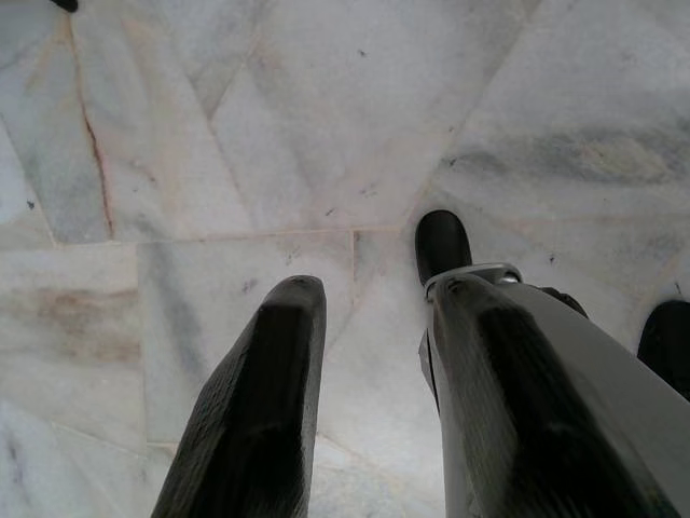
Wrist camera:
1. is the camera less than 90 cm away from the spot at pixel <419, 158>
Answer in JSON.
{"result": true}
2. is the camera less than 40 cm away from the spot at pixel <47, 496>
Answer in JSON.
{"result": false}
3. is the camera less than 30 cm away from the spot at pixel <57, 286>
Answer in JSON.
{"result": false}
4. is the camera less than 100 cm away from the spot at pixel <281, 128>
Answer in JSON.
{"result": true}
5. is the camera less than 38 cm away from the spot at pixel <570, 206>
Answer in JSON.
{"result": false}
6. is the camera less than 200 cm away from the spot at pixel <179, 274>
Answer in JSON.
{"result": true}
